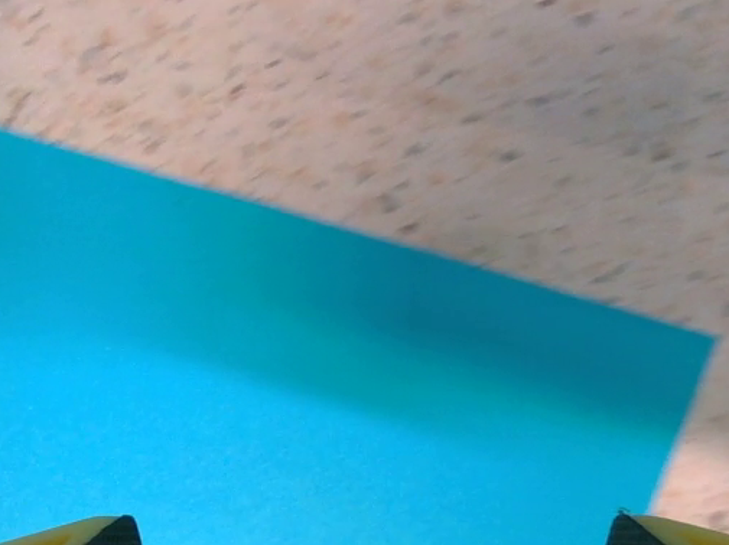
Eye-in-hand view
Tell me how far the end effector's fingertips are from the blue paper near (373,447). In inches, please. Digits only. 1.7
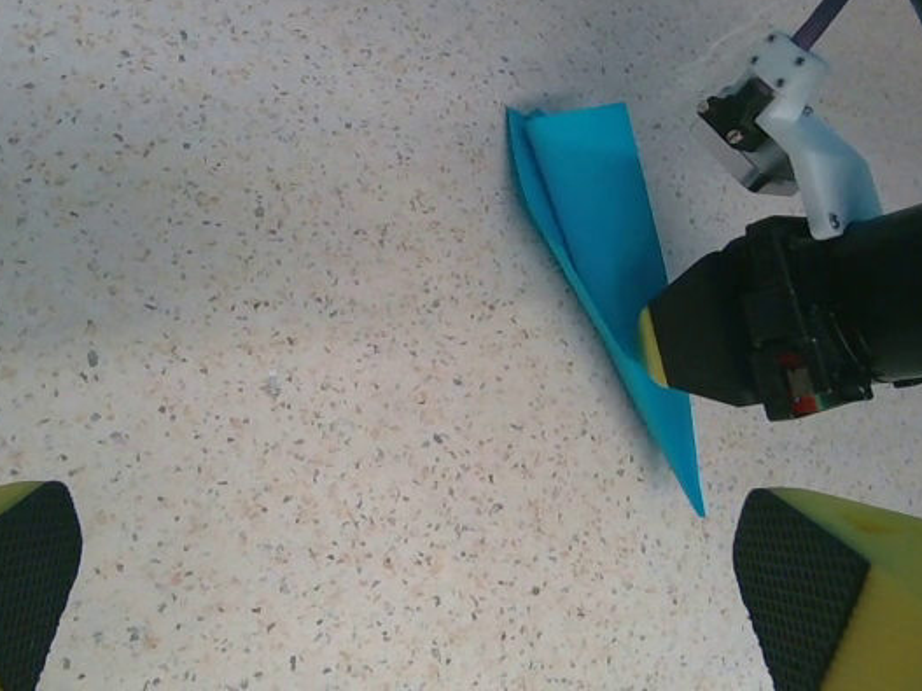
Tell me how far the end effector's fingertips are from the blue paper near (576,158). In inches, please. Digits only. 11.2
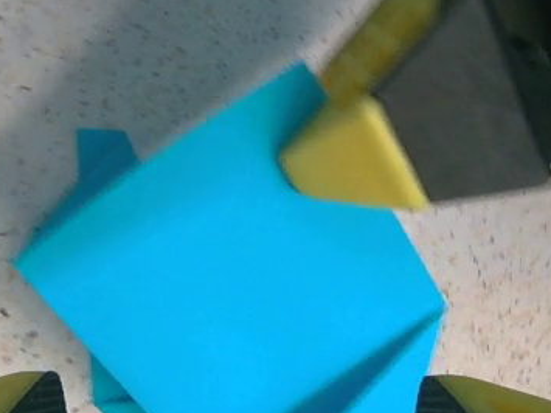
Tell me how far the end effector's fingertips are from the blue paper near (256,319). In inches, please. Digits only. 3.5
